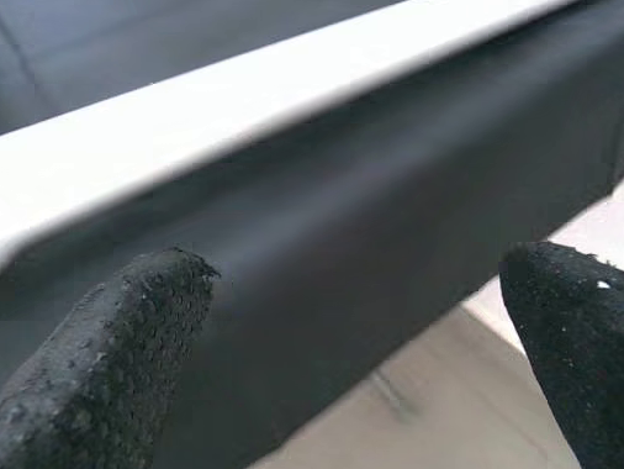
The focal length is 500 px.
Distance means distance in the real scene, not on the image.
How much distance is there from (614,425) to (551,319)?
20 millimetres

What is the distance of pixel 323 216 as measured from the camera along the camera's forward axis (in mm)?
222

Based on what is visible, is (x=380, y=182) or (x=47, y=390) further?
(x=380, y=182)

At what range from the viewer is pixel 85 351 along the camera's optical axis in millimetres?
63

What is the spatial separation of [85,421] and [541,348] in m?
0.070

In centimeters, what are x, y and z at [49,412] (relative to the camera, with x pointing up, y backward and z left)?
(-1.9, -5.6, 2.9)

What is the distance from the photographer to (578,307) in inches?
2.98

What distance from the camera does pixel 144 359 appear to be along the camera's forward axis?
72 mm

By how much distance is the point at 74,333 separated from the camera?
2.63 inches

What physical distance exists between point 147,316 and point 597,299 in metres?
0.066

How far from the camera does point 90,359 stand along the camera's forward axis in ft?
0.203

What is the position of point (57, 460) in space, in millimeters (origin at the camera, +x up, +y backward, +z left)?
(-24, -55, 28)

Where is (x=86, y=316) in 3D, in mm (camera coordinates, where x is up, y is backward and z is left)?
(-11, -70, 31)

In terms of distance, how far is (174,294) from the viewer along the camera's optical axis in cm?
8.5

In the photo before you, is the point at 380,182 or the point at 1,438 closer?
the point at 1,438

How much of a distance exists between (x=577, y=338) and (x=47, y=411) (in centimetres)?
7.1

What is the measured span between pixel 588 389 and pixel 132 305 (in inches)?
2.62

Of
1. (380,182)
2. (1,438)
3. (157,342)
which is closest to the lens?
(1,438)

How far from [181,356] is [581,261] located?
0.071 m

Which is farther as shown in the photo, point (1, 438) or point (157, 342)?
point (157, 342)

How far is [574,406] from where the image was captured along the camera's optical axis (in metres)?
0.077

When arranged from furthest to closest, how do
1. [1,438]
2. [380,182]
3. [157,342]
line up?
[380,182] → [157,342] → [1,438]

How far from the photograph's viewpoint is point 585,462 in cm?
7.4
